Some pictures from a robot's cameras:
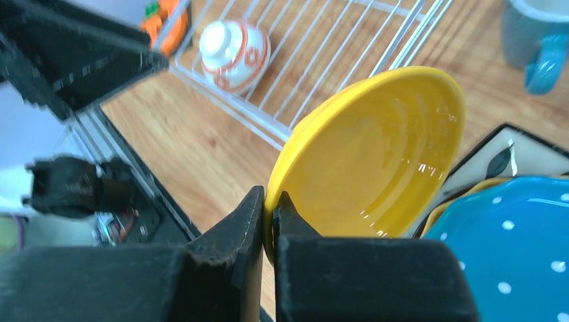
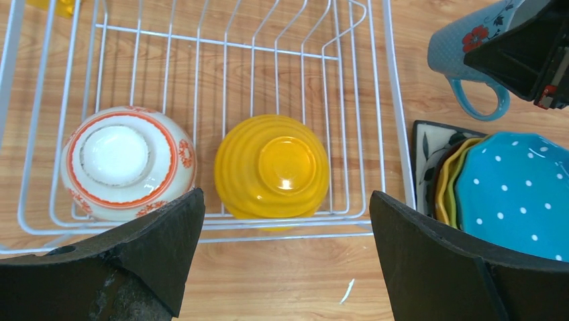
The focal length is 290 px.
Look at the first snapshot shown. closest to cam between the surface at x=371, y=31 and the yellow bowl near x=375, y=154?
yellow bowl near x=375, y=154
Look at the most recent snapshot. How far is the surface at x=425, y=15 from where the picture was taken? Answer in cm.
46.3
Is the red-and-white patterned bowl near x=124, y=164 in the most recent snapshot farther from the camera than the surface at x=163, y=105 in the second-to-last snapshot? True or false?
False.
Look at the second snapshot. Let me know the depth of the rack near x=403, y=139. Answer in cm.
26.2
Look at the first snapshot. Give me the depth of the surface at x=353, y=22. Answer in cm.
39.3
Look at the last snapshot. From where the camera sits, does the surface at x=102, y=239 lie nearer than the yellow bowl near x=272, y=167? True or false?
True.
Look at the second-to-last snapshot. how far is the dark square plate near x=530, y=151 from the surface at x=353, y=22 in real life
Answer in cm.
25.8
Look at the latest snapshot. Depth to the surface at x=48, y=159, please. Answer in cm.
27.8
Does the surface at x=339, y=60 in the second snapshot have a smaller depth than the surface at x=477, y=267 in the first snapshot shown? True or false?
False.
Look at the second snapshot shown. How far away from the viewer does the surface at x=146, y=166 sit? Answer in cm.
22.6
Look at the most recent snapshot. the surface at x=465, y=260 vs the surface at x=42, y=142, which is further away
surface at x=42, y=142
